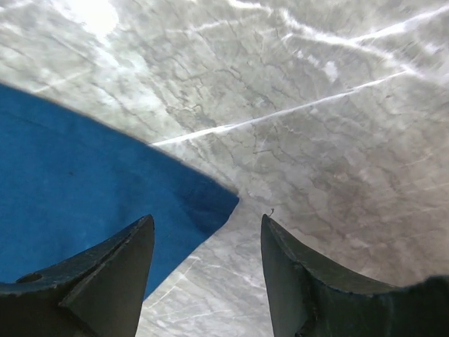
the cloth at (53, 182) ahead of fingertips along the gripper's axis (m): 0.03
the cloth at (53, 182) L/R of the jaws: left
